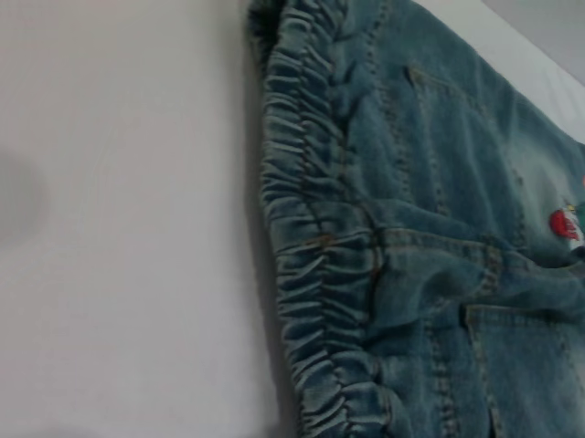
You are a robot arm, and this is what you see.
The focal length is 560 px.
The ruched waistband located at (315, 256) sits 23 cm from the camera.
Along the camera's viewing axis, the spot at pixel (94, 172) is 20 cm out.
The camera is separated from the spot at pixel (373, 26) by 33 cm.
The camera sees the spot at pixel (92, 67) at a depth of 22 cm.
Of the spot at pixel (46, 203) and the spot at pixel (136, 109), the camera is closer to the spot at pixel (46, 203).
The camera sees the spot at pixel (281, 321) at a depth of 23 cm.
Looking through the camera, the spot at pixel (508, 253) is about 29 cm away.
